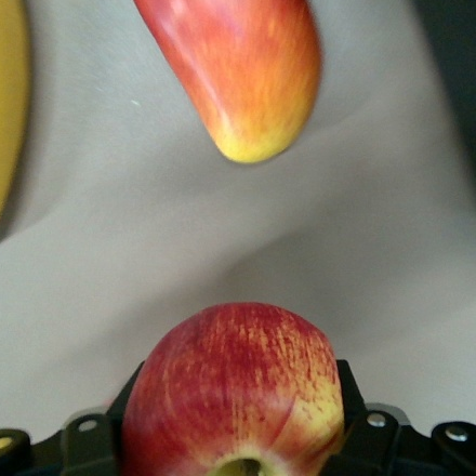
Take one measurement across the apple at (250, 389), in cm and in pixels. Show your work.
Real size ~ 5.7 cm
Edges: (132, 389), (340, 389)
Size in the image = 340 - 132 = 208 px
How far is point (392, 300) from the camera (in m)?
0.249
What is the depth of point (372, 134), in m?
0.216
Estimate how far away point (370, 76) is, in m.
0.207
